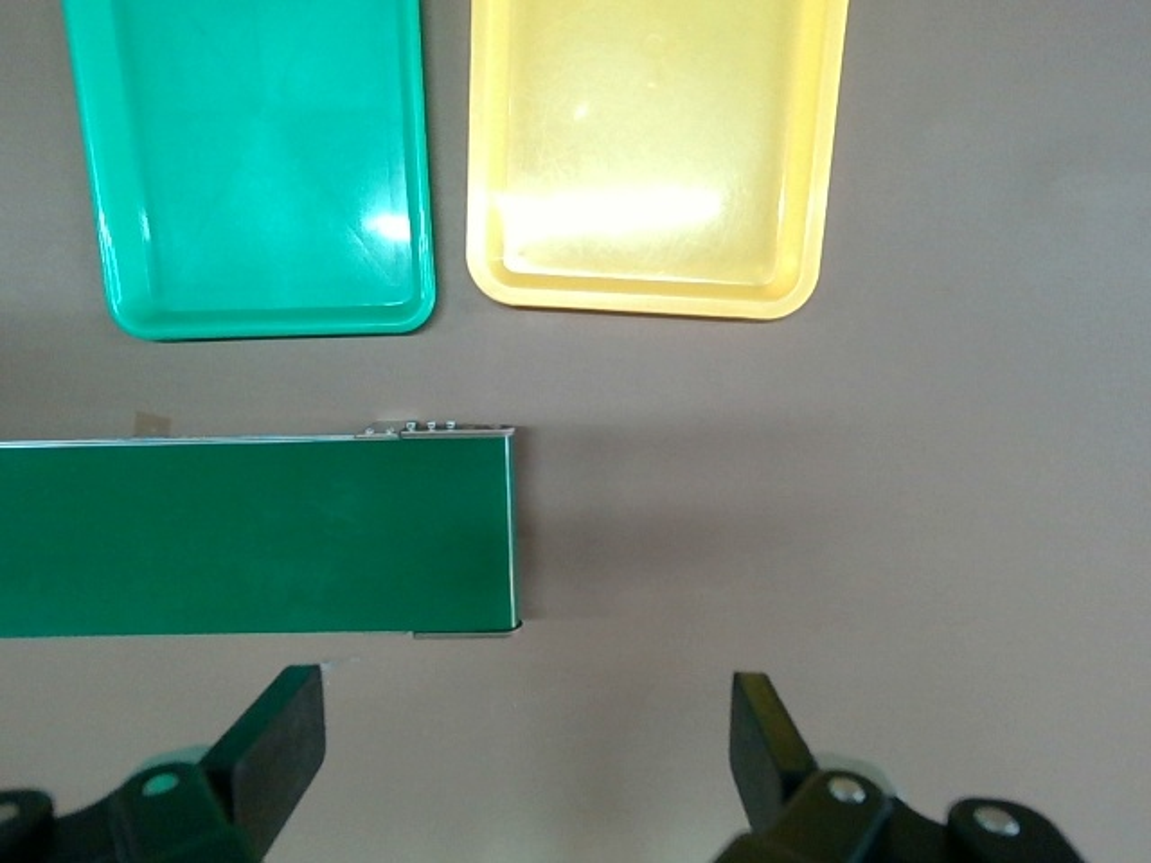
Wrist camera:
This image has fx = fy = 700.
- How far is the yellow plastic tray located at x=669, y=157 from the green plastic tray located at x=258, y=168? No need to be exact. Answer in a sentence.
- The yellow plastic tray located at x=669, y=157 and the green plastic tray located at x=258, y=168 are 318 millimeters apart.
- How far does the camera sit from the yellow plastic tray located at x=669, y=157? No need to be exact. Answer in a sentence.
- Relative to the camera, the yellow plastic tray located at x=669, y=157 sits at a depth of 533 millimeters.
